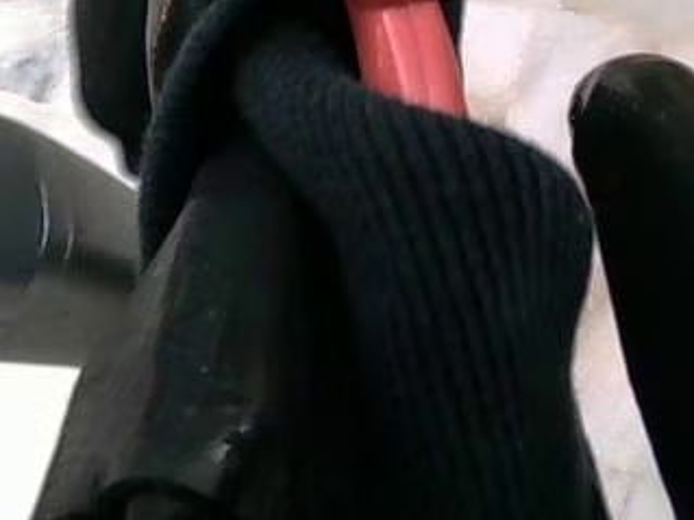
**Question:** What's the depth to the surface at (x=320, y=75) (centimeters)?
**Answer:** 7.2 centimeters

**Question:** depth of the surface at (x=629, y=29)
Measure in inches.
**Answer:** 41.5 inches

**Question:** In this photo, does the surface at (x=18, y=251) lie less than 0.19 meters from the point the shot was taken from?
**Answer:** No

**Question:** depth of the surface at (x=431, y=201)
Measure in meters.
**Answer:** 0.064 meters

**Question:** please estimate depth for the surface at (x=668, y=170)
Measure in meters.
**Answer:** 0.071 meters

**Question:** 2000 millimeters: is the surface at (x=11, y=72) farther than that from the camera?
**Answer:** No

